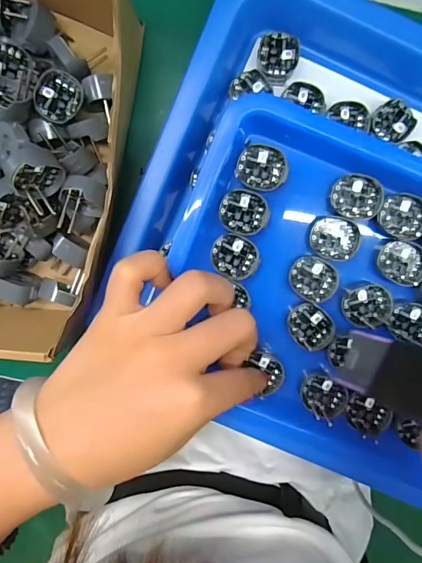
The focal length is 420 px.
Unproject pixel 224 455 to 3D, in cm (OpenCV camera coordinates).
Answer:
(1.0, 13.4, 32.1)

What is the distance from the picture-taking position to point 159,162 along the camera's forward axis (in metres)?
0.25

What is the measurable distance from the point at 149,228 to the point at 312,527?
239 mm

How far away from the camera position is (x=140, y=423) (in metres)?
0.18

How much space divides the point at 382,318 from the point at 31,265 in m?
0.23

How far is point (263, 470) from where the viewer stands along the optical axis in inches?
12.48

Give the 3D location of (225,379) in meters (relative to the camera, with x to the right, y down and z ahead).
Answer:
(0.007, 0.048, 0.205)

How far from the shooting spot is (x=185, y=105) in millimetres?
244

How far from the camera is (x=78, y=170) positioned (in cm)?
24.3

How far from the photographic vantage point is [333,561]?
29.5cm

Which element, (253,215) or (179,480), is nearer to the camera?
(253,215)

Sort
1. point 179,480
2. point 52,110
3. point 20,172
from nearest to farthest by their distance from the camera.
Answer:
point 20,172 → point 52,110 → point 179,480

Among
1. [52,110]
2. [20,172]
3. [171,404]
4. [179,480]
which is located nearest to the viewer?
[171,404]

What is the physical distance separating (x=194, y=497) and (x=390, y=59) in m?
0.32

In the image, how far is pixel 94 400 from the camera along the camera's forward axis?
0.609 feet

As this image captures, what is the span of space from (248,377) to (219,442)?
0.445 ft

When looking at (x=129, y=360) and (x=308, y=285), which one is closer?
(x=129, y=360)

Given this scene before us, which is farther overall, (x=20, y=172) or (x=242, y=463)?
(x=242, y=463)

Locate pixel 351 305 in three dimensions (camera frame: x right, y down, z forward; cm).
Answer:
(8.4, 1.4, 25.0)

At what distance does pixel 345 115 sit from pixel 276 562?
277 mm

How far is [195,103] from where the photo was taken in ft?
0.80

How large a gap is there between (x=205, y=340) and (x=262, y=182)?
10.2 centimetres

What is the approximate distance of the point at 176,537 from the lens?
9.33 inches
